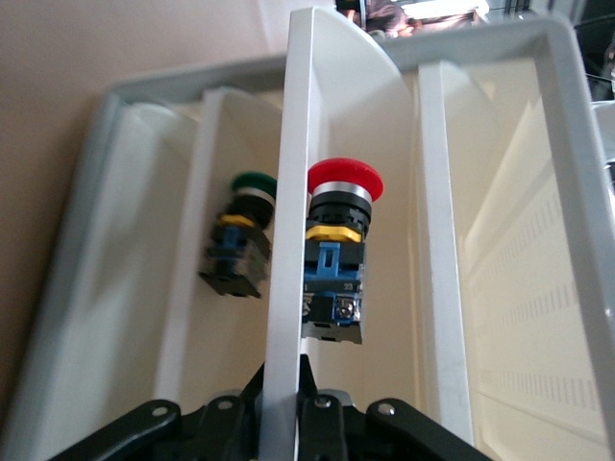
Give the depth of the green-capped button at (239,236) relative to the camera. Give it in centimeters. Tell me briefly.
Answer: Seen from the camera, the green-capped button at (239,236) lies at a depth of 21.9 centimeters.
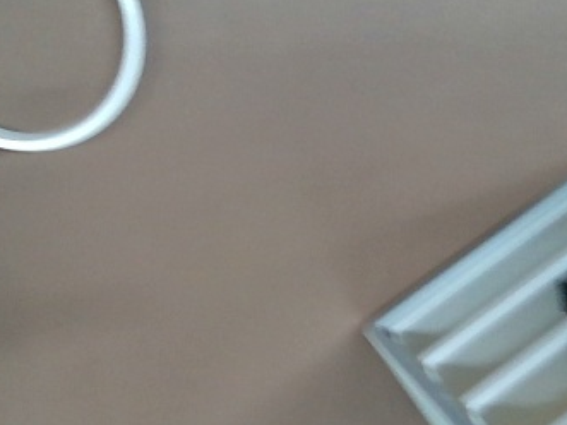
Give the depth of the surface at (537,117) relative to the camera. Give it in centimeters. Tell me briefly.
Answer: Seen from the camera, the surface at (537,117) lies at a depth of 59.4 centimeters.
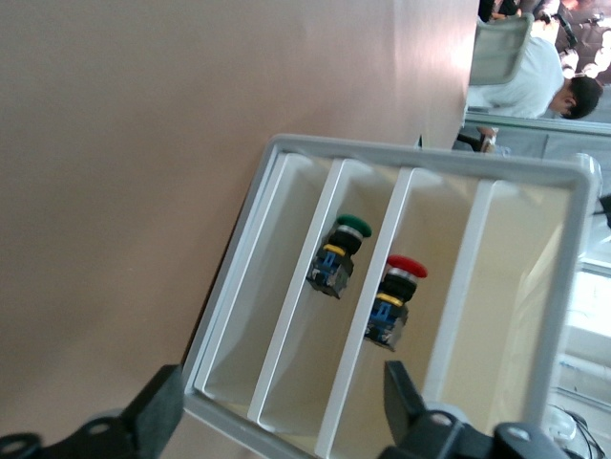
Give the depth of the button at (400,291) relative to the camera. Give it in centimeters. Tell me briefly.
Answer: Seen from the camera, the button at (400,291) lies at a depth of 30.9 centimeters.
